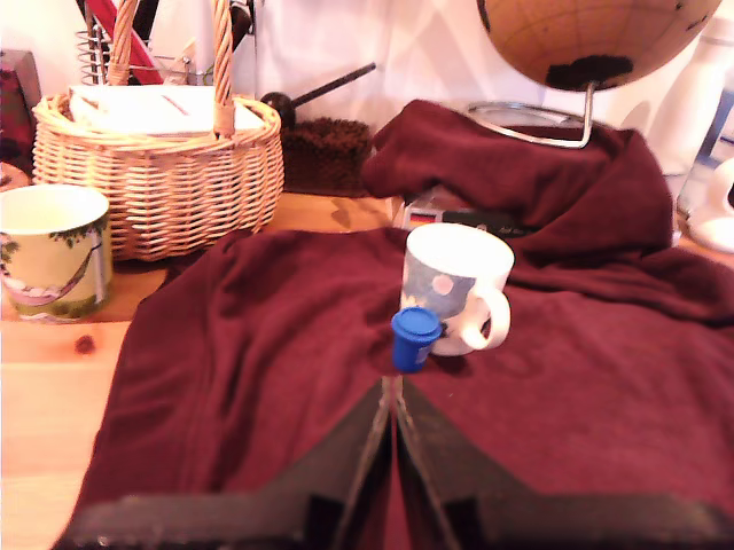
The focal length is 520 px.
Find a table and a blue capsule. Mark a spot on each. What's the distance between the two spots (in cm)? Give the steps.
Table: at (52, 401), depth ≈ 32.6 cm
Blue capsule: at (413, 338), depth ≈ 36.6 cm
Gap across the image ≈ 23.3 cm
Depth gap = 36.6 − 32.6 = 4.0 cm
Total distance = √(gap across the image² + depth gap²) = √(23.3² + 4.0²) = 23.6 cm
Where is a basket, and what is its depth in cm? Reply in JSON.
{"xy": [161, 172], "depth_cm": 41.1}
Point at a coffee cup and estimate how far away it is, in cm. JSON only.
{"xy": [455, 287], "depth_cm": 37.5}
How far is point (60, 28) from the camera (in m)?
0.623
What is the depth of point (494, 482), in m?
0.078
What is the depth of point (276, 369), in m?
0.370
